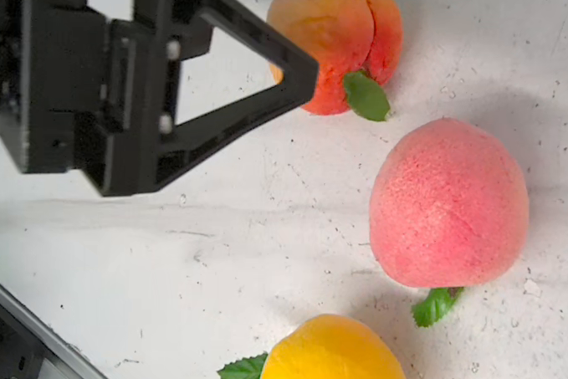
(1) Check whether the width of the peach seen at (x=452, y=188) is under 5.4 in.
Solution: yep
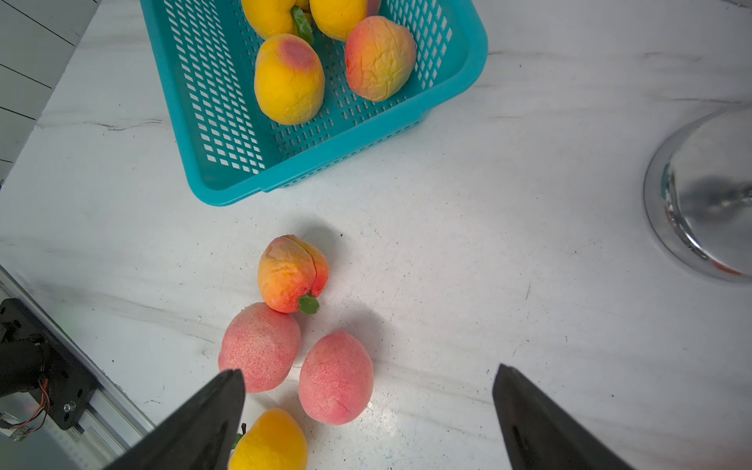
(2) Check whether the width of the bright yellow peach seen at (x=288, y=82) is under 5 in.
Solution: yep
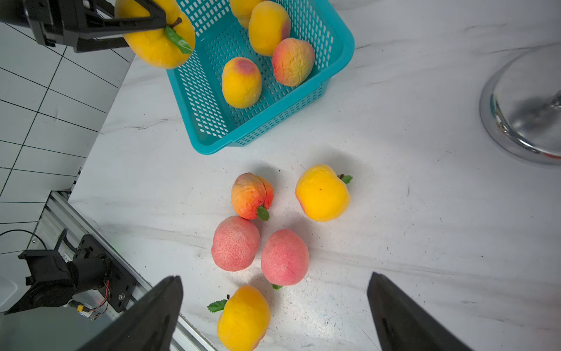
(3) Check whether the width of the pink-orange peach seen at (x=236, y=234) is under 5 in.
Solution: yep
